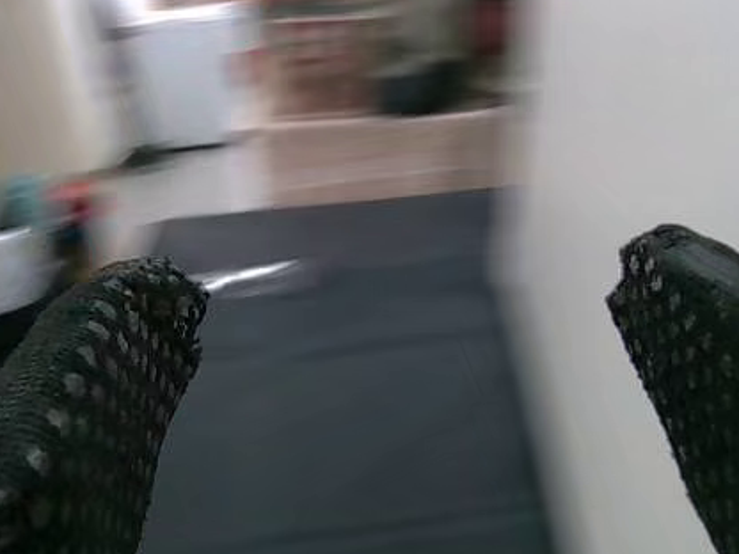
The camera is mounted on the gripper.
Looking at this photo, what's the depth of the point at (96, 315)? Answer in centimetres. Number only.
7.6
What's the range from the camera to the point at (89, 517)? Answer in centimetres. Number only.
6.7
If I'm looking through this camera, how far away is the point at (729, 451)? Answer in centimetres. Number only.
7.6
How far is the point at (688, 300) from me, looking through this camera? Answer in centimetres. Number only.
8.4
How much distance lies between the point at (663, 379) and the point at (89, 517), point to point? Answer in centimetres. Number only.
6.7
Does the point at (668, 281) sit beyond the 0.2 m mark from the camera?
nope
